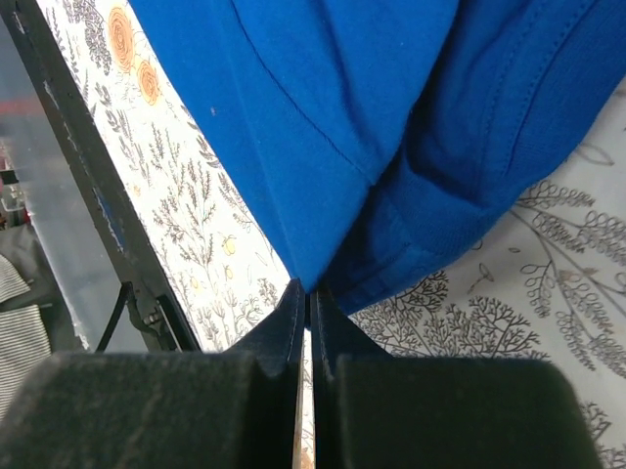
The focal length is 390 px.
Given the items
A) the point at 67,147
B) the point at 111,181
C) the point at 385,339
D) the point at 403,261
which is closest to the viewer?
the point at 403,261

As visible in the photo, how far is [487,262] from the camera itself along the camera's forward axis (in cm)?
12.1

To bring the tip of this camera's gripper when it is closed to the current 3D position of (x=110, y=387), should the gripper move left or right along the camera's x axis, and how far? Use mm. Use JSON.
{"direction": "left", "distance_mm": 16}

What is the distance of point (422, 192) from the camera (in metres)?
0.114

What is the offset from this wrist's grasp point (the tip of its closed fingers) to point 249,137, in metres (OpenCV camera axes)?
(-0.024, -0.060, 0.006)

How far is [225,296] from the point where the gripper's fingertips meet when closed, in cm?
12.0

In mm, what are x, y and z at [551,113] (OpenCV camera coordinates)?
(58, -30, 92)

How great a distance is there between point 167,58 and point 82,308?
0.586 m

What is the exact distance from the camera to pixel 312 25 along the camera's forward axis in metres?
0.118

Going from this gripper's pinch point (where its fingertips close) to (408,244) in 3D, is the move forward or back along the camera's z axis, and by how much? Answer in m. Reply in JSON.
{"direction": "back", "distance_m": 0.027}

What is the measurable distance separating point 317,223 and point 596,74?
0.084 m

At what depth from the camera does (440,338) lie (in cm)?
14.2

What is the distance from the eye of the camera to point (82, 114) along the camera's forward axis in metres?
0.357

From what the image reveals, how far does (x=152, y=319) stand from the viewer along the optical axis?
1.237ft

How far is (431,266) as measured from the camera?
0.398ft

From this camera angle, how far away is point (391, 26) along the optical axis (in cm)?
10.6

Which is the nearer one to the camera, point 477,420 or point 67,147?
point 477,420

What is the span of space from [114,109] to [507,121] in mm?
295

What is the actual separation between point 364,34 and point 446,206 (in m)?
0.055

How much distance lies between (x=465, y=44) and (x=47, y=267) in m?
0.911

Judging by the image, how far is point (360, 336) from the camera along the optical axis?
89 mm

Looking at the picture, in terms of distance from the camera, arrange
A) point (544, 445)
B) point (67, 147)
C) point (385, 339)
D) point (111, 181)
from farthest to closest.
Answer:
point (67, 147) > point (111, 181) > point (385, 339) > point (544, 445)

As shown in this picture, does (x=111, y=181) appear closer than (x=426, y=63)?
No

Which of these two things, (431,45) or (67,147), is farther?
(67,147)

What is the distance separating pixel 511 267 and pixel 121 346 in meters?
0.515

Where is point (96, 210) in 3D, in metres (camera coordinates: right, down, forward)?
(-0.234, -0.031, 0.411)

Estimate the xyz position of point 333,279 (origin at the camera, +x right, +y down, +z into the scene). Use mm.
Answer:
(7, 15, 145)
